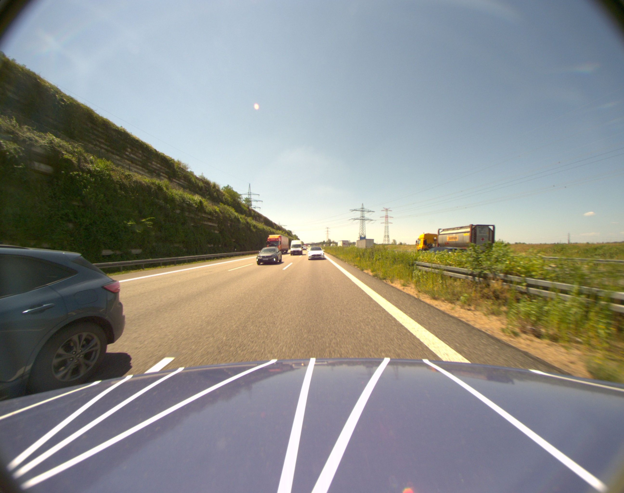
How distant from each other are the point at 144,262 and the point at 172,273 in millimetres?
3784

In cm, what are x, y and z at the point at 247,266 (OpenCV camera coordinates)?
(-574, 151, 1900)

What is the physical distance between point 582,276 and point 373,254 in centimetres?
1206

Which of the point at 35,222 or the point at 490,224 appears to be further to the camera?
the point at 490,224

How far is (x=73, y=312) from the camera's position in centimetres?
246

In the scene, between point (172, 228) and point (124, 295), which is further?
point (172, 228)

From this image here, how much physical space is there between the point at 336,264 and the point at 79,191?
1996 centimetres

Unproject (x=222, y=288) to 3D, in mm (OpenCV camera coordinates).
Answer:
(-3767, 1633, 9121)

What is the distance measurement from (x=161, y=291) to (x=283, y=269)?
8.05 m

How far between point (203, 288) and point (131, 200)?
1816 centimetres

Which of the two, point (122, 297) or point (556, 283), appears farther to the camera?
point (556, 283)

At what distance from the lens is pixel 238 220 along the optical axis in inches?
1971

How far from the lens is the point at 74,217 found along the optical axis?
49.6ft

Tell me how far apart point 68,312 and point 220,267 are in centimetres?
1697

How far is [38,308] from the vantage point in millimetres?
2221

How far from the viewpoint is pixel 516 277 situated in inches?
197

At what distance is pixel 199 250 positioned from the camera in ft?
101

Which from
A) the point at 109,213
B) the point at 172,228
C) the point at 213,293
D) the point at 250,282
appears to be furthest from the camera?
the point at 172,228

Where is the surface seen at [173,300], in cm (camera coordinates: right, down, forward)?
(-453, 168, 712)

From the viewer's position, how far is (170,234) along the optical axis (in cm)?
2477

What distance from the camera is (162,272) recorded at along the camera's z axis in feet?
51.9

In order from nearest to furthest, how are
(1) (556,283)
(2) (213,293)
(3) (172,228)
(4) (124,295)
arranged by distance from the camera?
(4) (124,295) < (1) (556,283) < (2) (213,293) < (3) (172,228)

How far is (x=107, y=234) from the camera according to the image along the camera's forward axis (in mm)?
17144
